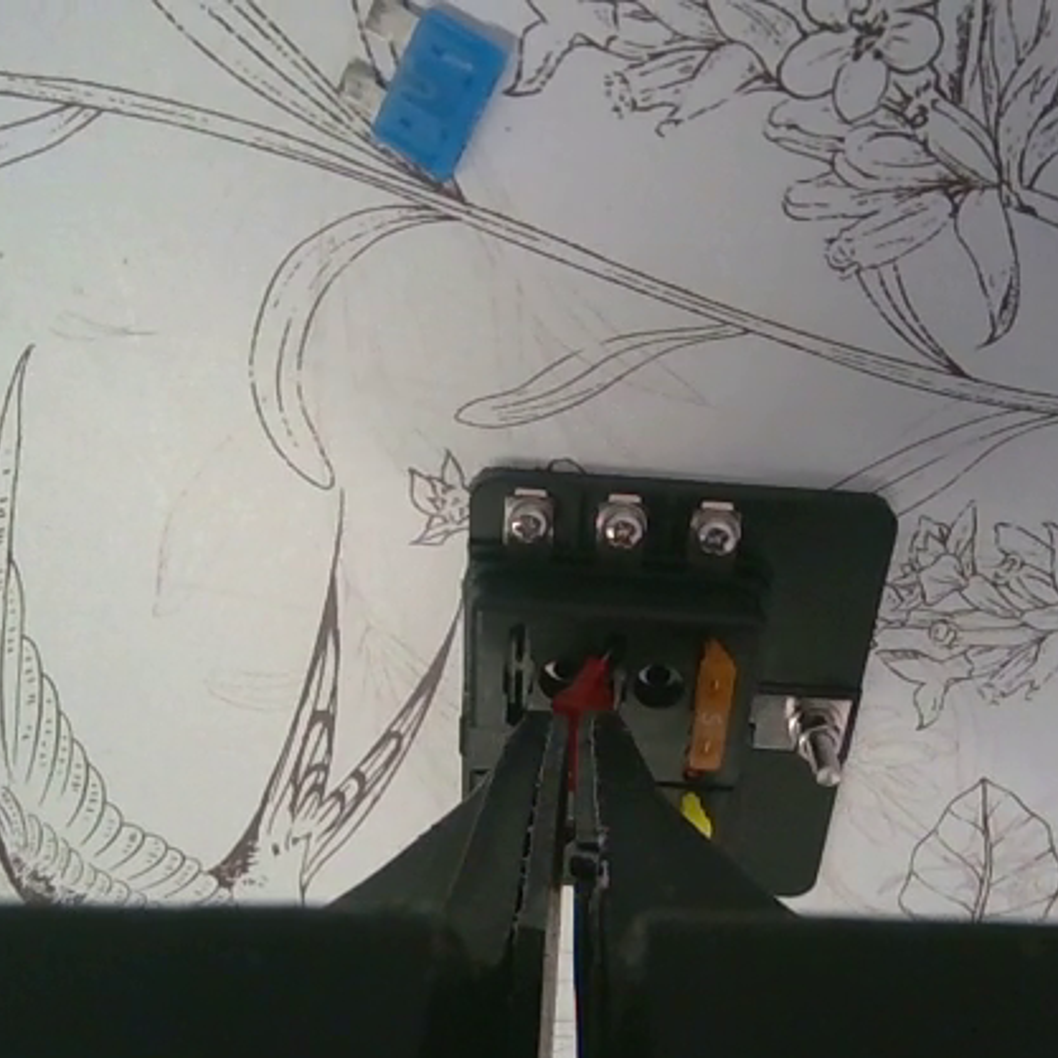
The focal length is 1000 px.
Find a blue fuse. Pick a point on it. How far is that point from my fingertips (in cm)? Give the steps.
Where the fingertips would meet: pixel (543, 735), depth: about 14.9 cm
Blue fuse: pixel (452, 64), depth: about 13.5 cm
Ahead = object depth - fingertip depth = 13.5 - 14.9 = -1.4 cm
Right of the fingertips: about -1.2 cm
Down from the fingertips: about -9.3 cm
Straight-line distance = sqrt(ahead^2 + right^2 + down^2) = sqrt((-1.4)^2 + (-1.2)^2 + (-9.3)^2) = 9.5 cm
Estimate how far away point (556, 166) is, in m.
0.144
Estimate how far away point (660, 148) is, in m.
0.142
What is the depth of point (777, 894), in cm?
20.4
